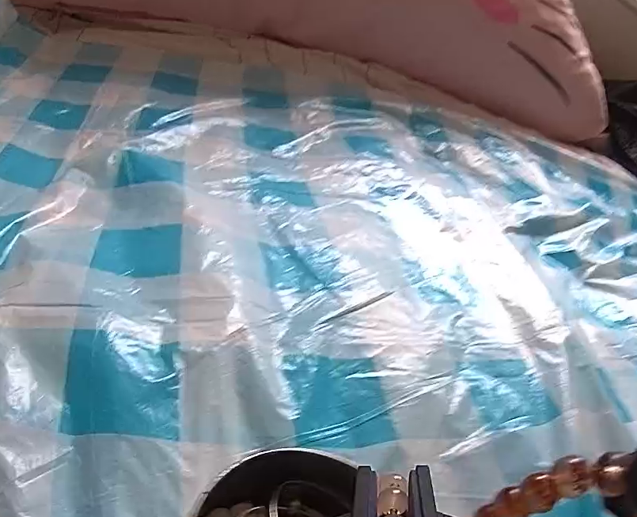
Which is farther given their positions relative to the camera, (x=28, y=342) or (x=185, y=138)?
(x=185, y=138)

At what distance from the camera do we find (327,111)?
1.929 ft

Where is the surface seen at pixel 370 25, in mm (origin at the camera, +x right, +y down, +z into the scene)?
(68, -369, 702)

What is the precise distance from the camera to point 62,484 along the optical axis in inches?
6.28

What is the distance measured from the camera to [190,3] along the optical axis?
645 mm

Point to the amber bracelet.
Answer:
(547,485)

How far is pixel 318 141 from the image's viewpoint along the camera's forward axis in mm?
523

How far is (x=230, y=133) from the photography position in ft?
1.581

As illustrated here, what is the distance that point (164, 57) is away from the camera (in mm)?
597

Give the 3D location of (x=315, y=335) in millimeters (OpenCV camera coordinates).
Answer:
(-2, 44, 278)

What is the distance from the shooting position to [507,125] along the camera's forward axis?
0.766m

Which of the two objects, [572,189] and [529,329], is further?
[572,189]

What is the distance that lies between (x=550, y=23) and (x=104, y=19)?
0.734m

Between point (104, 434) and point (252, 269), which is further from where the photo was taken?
point (252, 269)

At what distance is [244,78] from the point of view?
61.3cm

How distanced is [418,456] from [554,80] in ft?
2.557

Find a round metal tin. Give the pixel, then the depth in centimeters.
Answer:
(231, 501), 15.7 centimeters

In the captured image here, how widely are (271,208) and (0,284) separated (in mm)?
216

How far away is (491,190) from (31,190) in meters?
0.503
